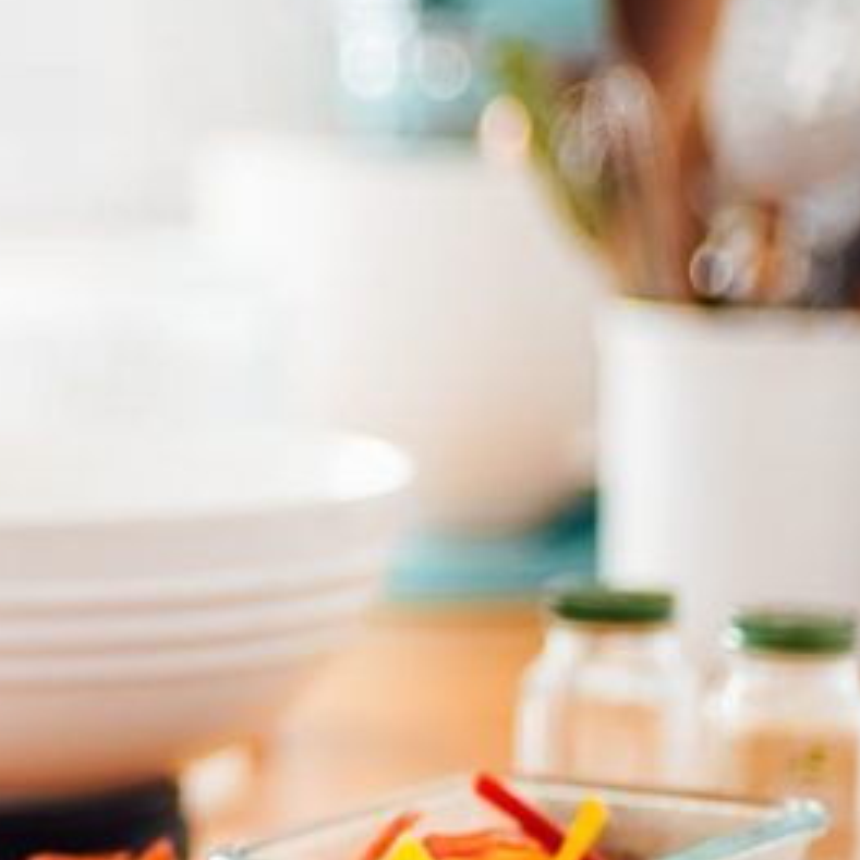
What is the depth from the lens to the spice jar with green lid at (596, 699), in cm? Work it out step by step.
Opposite edges: (599, 583), (599, 788)
Actual size across the view ≈ 8.1 cm
Apparent size = 788 - 583 = 205 px
Focal length ≈ 3650 px
Depth = focal length · actual size / apparent size = 3650 · 8.1 / 205 = 144.2 cm
